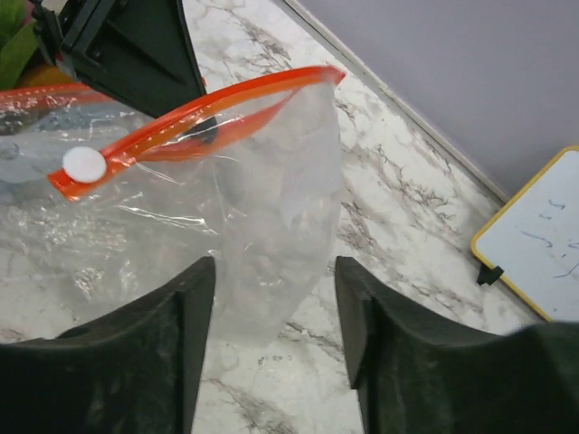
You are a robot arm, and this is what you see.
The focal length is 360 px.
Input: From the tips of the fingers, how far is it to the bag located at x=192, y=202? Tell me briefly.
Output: The gap between the jaw tips and the bag located at x=192, y=202 is about 0.336 m.
